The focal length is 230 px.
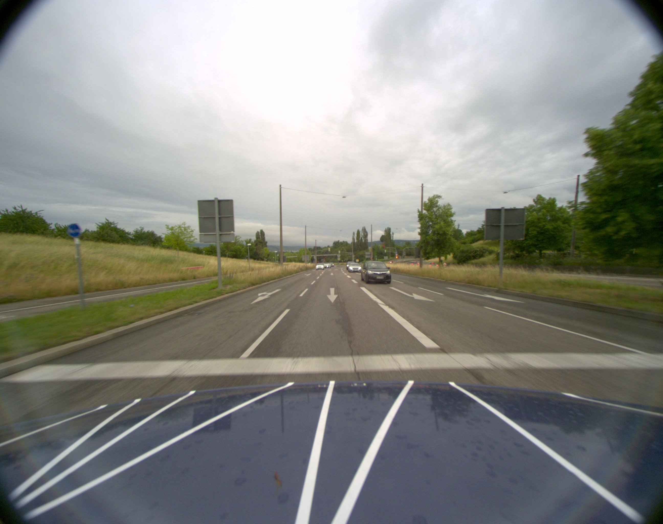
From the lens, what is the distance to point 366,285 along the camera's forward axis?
52.7ft

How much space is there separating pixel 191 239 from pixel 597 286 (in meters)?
30.8

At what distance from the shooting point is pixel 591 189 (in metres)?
8.78

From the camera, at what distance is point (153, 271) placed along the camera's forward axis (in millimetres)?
17680

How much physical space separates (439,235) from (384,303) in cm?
1766

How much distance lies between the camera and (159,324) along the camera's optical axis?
250 inches

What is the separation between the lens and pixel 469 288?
14048mm

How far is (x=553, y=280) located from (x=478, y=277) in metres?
3.54

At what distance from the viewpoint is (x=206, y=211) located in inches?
501

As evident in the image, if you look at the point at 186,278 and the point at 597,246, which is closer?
the point at 597,246

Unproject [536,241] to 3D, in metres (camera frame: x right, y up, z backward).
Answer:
(30.57, 3.46, -34.89)

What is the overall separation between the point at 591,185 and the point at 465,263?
5049 centimetres

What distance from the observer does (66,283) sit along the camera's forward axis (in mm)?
11008

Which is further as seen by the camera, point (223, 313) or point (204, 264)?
point (204, 264)

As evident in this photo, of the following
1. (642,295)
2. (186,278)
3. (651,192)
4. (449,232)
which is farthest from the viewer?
(449,232)

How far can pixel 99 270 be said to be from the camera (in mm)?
14965

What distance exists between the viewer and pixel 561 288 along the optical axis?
39.1 ft

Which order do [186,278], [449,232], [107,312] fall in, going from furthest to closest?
[449,232] > [186,278] > [107,312]

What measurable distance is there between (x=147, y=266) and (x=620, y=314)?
2676cm

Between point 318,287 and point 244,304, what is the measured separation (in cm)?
618

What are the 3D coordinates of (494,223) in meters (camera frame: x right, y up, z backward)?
(9.31, 2.35, -13.40)

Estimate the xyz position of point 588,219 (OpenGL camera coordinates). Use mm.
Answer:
(9176, 1632, -8368)

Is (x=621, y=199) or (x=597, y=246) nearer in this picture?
(x=621, y=199)
